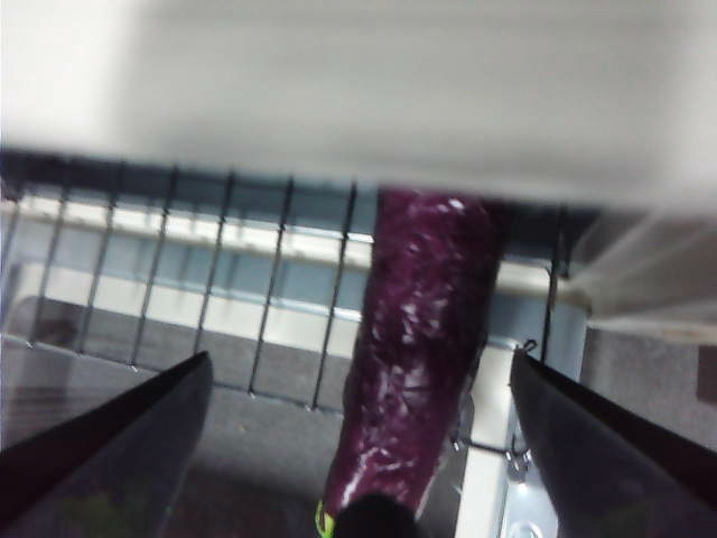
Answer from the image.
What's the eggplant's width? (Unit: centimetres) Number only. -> 3.1
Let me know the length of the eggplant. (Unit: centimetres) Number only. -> 7.8
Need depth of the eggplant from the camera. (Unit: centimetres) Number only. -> 12.6
